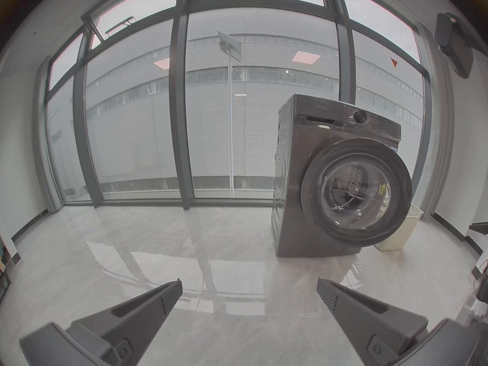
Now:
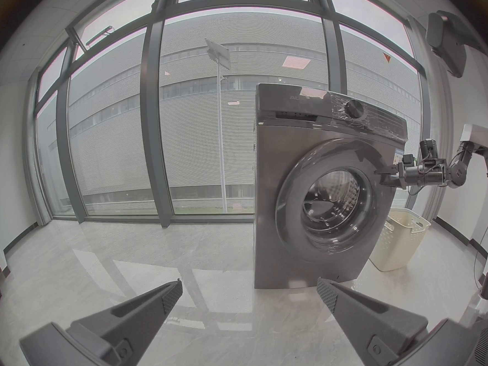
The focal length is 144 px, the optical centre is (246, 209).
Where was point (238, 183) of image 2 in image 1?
[256, 170]
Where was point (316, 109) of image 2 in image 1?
[334, 115]
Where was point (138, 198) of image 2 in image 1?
[159, 182]
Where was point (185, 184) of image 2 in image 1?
[207, 170]
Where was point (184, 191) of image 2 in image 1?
[205, 176]
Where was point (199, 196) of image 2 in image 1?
[219, 181]
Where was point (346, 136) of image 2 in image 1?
[353, 136]
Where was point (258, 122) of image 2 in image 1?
[292, 123]
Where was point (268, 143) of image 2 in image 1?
[300, 138]
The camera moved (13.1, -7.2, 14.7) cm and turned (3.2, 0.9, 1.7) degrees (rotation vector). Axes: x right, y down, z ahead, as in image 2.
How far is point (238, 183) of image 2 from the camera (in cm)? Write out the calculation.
In image 1: (256, 170)
Lens distortion: small
Without the rotation = (256, 170) rotated by (-3.2, -0.9, -1.7) degrees = (253, 178)
Parallax in x = 253 − 238 = 15 px
Pixels from centre = 253 − 246 = 7 px
Depth = (focal length × move right − pixels from centre × move ahead) / parallax = (144 × 13.1 − 7 × 14.7) / 15 = (1886.4 − 102.9) / 15 = 1783.5 / 15 = 118.9 cm
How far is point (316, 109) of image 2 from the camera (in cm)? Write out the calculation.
In image 1: (334, 115)
Lens distortion: too large to triangulate
Depth by eye ≈ 32.0 cm
